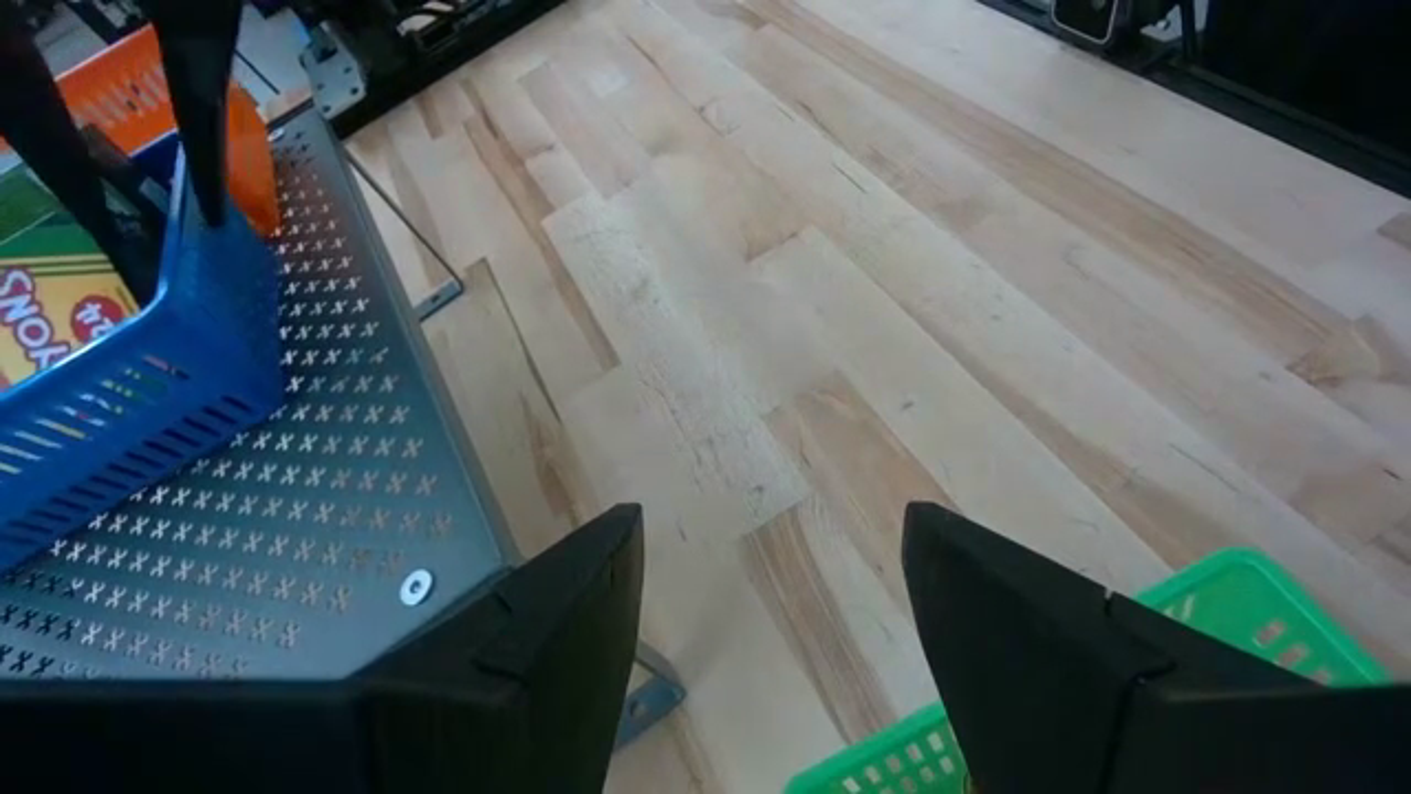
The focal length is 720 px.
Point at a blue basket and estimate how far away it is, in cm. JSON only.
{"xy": [148, 398], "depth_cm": 20.6}
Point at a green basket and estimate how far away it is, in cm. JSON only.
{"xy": [1231, 596], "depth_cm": 20.2}
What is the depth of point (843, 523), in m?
0.298
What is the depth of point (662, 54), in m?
0.552
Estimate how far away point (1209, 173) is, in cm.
33.4
